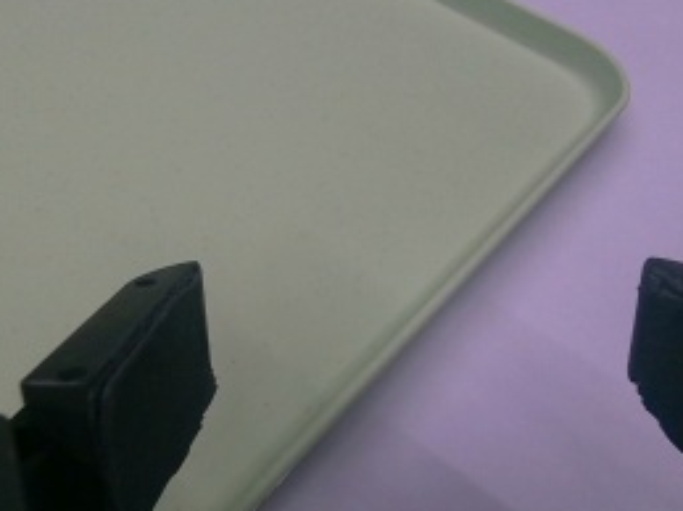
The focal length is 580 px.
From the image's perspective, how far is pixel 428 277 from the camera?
0.516ft

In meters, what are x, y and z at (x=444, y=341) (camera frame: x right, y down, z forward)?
(0.027, 0.022, 0.147)

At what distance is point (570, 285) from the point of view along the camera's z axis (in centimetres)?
16.3

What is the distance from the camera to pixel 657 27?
27.1cm

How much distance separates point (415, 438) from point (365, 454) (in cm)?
1.2

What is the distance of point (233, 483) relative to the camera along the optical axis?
0.390 ft

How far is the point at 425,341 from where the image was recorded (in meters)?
0.147

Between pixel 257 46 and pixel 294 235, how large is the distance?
0.094 meters

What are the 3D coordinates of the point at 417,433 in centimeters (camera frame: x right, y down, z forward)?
(1.8, 4.1, 13.1)

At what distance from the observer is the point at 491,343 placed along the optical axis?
0.148 m

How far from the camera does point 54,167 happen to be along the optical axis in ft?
0.549

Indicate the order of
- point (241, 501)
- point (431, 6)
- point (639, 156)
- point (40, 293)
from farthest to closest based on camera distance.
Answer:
point (431, 6) > point (639, 156) > point (40, 293) > point (241, 501)

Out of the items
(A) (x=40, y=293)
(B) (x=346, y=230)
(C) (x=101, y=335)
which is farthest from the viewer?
(B) (x=346, y=230)

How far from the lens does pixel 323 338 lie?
0.467ft

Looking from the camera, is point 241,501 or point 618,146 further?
point 618,146

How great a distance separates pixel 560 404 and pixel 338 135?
0.107 meters

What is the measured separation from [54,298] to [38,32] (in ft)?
0.383

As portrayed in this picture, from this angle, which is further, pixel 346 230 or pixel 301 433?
pixel 346 230

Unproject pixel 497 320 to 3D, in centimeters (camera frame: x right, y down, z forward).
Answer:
(4.2, 1.8, 15.3)

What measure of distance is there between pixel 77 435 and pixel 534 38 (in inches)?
9.04

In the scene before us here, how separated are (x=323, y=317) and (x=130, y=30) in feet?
0.459

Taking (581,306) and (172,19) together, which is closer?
(581,306)

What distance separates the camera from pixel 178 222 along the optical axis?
0.160m
